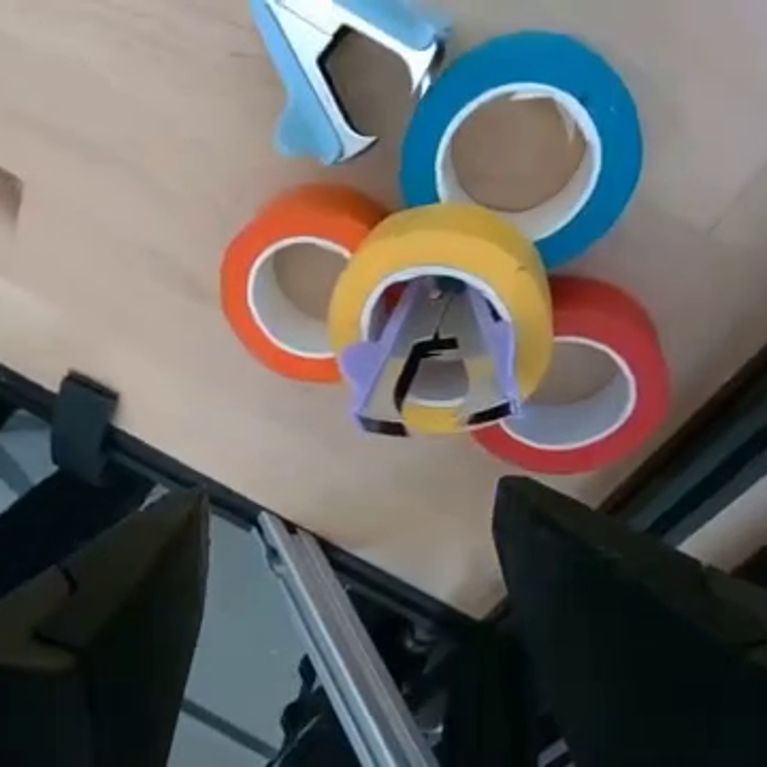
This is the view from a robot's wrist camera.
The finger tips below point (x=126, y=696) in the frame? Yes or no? no
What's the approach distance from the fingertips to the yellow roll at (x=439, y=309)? 87 mm
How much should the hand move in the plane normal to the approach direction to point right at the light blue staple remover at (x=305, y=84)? left: 5 mm, up: 68 mm
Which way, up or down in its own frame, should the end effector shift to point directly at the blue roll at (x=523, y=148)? up
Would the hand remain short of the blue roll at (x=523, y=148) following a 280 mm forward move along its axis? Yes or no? no
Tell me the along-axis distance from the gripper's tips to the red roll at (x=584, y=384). 123 mm
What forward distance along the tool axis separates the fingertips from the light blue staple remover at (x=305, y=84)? 112 mm
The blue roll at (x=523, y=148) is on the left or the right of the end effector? right
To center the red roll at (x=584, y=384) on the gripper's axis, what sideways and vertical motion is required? right: 91 mm, down: 25 mm
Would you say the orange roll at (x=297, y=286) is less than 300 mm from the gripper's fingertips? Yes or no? yes
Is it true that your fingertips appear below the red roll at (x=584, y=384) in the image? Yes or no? yes
